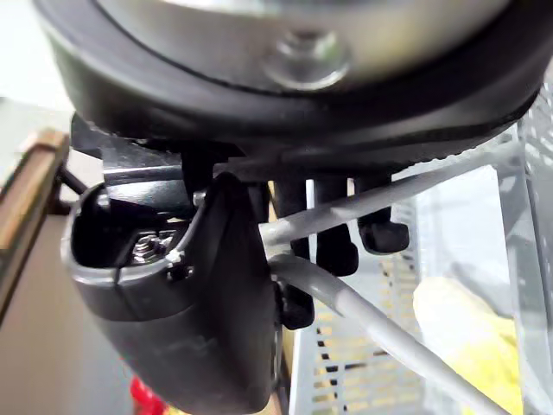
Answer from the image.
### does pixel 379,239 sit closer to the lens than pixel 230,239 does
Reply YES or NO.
NO

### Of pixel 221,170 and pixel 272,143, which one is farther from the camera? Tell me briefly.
pixel 221,170

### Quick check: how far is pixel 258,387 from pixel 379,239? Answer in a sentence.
It comes to 3.3 inches.

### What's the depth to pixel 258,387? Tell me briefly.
Around 2.9 inches.

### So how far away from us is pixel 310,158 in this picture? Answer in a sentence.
Pixel 310,158 sits about 2.6 inches away.

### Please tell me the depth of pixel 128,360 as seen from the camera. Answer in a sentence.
It's roughly 2.3 inches from the lens.

